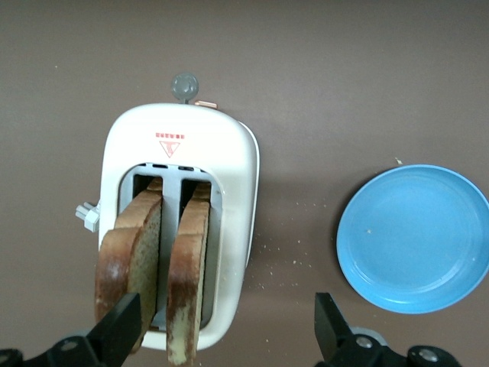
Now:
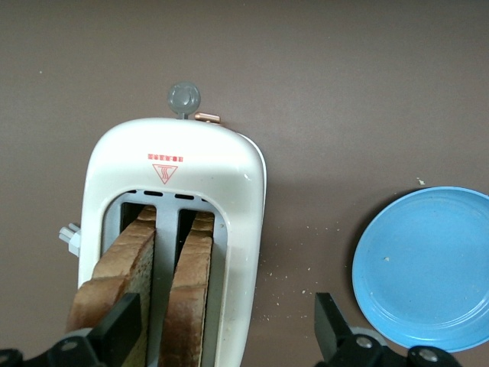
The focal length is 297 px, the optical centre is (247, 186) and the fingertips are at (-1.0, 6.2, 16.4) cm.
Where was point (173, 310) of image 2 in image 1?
[178, 248]
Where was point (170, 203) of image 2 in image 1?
[174, 174]
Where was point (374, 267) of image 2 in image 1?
[357, 239]
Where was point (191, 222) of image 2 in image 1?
[192, 192]
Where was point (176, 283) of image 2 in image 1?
[179, 232]
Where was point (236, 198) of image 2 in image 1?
[230, 169]
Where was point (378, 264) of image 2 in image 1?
[361, 237]
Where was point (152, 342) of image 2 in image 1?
[160, 292]
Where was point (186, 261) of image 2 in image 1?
[187, 217]
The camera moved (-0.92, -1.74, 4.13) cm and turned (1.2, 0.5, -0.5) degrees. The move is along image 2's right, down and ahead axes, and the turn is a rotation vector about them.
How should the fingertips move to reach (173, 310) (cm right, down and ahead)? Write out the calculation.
In image 1: (178, 248)
Lens distortion: small
Corrected for the turn = (178, 248) rotated by (-1.2, -0.5, 0.5) degrees = (174, 254)
Parallax in y = 254 − 310 = -56 px
Pixels from centre = 254 − 186 = 68 px
Depth = (focal length × move down − pixels from centre × move ahead) / parallax = (297 × (-1.74) − 68 × 4.13) / (-56) = (-516.78 − 280.84) / (-56) = -797.62 / (-56) = 14.2 cm
Right of the camera = (x − centre x) × depth / focal length = (173 − 247) × 14.2 / 297 = -3.5 cm
Down from the camera = (y − centre y) × depth / focal length = (310 − 186) × 14.2 / 297 = 5.9 cm
Offset = (right, down, depth) − fingertips = (-3.5, 5.9, 14.2) − (-1.0, 6.2, 16.4) = (-2.5, -0.3, -2.2) cm
Between the fingers? maybe
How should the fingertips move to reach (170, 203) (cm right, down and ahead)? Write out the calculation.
In image 1: (174, 174)
Lens distortion: small
Corrected for the turn = (174, 174) rotated by (-1.2, -0.5, 0.5) degrees = (171, 180)
Parallax in y = 180 − 203 = -23 px
Pixels from centre = 180 − 186 = -6 px
Depth = (focal length × move down − pixels from centre × move ahead) / parallax = (297 × (-1.74) − (-6) × 4.13) / (-23) = (-516.78 − (-24.78)) / (-23) = -492 / (-23) = 21.4 cm
Right of the camera = (x − centre x) × depth / focal length = (170 − 247) × 21.4 / 297 = -5.5 cm
Down from the camera = (y − centre y) × depth / focal length = (203 − 186) × 21.4 / 297 = 1.2 cm
Offset = (right, down, depth) − fingertips = (-5.5, 1.2, 21.4) − (-1.0, 6.2, 16.4) = (-4.5, -5.0, 5.0) cm
Between the fingers? no
